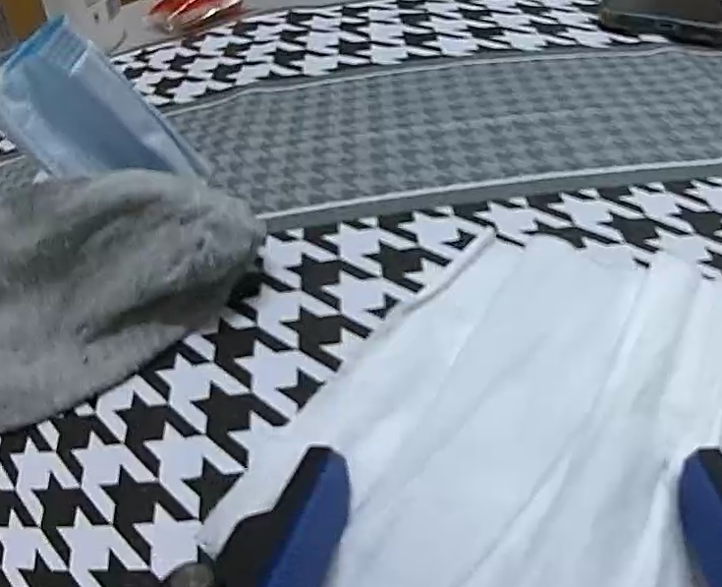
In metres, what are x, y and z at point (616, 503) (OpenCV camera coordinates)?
(0.048, 0.041, 0.104)

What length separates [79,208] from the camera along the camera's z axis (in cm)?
16.3

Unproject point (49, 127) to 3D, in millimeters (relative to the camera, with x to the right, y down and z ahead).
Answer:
(-96, -48, 158)

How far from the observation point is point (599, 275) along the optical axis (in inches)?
5.89

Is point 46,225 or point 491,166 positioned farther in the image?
point 491,166

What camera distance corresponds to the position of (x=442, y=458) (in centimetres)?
12.2

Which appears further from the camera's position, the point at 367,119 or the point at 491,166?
the point at 367,119

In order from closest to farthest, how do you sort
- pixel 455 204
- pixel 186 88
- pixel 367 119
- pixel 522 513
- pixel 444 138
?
pixel 522 513, pixel 455 204, pixel 444 138, pixel 367 119, pixel 186 88

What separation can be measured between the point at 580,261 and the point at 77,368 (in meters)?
0.149

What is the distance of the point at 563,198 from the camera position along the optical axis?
18.8cm

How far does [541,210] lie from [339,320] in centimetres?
7.4

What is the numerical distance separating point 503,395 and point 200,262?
0.291ft

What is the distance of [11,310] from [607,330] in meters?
0.181

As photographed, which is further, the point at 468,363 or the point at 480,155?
the point at 480,155

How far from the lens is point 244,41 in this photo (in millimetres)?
351

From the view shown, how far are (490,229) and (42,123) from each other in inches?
5.62

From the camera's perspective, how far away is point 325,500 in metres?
0.105

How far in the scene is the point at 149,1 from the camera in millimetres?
486

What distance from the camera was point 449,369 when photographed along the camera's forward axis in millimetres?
139

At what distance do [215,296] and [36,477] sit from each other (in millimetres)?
76

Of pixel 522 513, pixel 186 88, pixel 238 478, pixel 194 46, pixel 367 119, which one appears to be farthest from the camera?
pixel 194 46

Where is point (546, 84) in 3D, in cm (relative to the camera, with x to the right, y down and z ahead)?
(7.9, -9.4, 24.8)

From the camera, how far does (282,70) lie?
0.988ft
